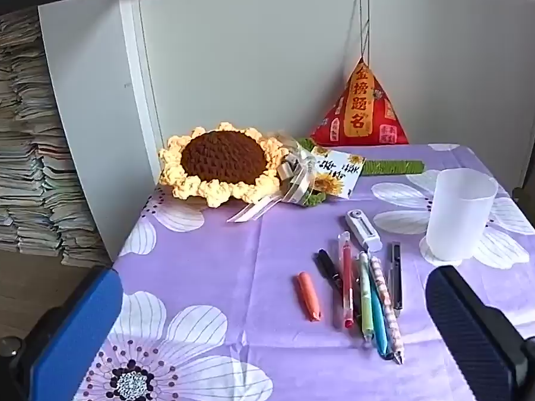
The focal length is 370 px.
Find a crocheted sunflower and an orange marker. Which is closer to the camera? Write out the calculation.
Crocheted sunflower: at (222, 164), depth ≈ 51.7 cm
Orange marker: at (304, 287), depth ≈ 37.7 cm
Depths: 37.7 < 51.7
Closer: orange marker
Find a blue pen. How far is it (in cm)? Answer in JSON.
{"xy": [377, 306], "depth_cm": 33.8}
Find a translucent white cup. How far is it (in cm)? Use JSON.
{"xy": [449, 233], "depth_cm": 38.7}
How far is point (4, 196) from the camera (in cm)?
103.1
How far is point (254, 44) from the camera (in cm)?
77.7
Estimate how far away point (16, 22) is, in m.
0.737
